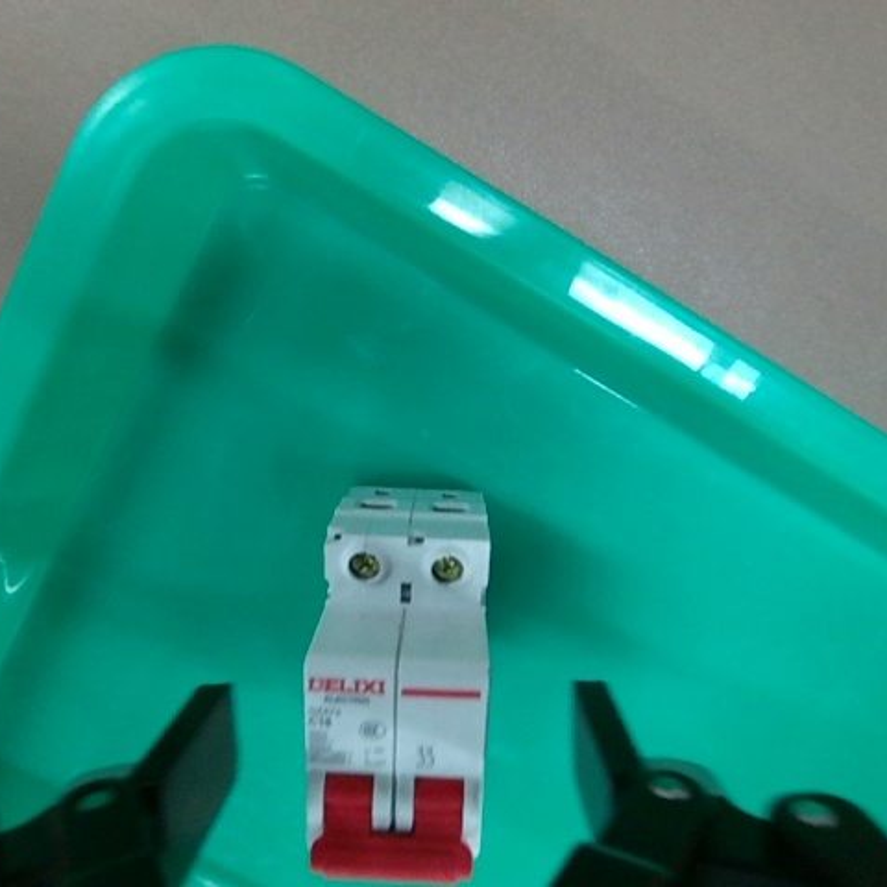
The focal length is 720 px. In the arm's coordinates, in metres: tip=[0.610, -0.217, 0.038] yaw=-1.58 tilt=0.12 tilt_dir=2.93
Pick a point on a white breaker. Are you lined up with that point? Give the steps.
White breaker: at (403, 668)
Going straight down, the gripper lands at: (402, 706)
Error right in the image ≈ 0.004 m
Error up in the image ≈ 0.025 m
Image right, in the arm's axes = (cos(yaw), sin(yaw)) = (cos(-1.58), sin(-1.58)) = (-0.009, -1.000)
Image up, in the arm's axes = (-sin(yaw), cos(yaw)) = (1.000, -0.009)
Move = error right × image right + error up × image up = 0.004 × (-0.009, -1.000) + 0.025 × (1.000, -0.009) = (0.025, -0.004) m
Goal = tip + move = (0.610, -0.217) + (0.025, -0.004) = (0.635, -0.221) m
Distance to move = √(0.025² + (-0.004)²) = 0.025 m
Lined up (within 0.02 m)? 0.025 ≥ 0.02, so no
